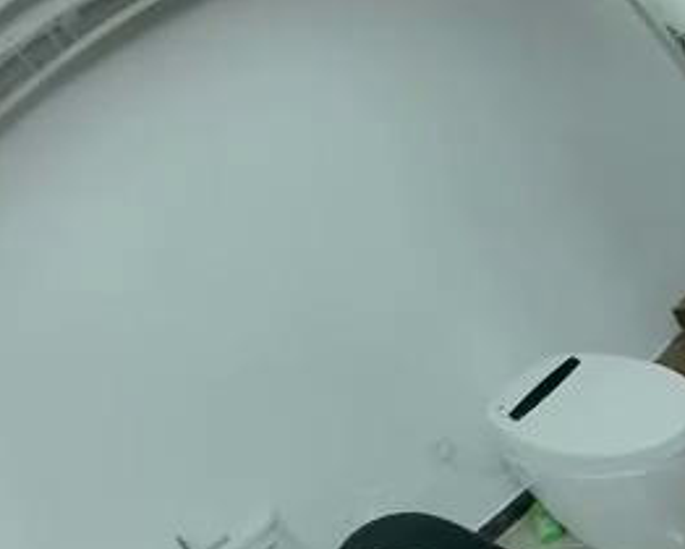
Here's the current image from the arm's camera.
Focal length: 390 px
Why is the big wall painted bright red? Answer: It isn't red; it's a pale grey-white.
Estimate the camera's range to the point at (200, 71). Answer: The depth is 155 cm.
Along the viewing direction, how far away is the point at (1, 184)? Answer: Maybe 137 cm.
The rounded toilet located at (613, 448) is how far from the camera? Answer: Approximately 72 cm.
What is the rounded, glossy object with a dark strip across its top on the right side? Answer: It looks like a white toilet or a lidded bin shaped like one.
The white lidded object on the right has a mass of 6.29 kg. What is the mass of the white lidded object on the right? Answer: Its mass is 6.29 kg.
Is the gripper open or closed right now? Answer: I can't tell, because no gripper jaws are clearly visible in the photo.
